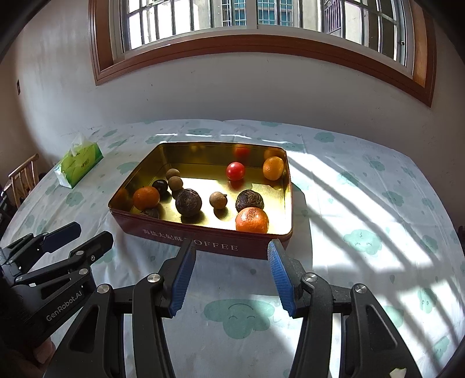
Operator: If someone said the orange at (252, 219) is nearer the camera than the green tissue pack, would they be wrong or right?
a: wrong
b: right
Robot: b
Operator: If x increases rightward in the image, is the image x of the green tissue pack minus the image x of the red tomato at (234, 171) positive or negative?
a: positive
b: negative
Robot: b
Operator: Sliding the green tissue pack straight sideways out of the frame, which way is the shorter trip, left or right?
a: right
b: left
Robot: b
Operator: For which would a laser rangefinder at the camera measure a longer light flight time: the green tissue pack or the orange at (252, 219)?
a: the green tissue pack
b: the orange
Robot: a
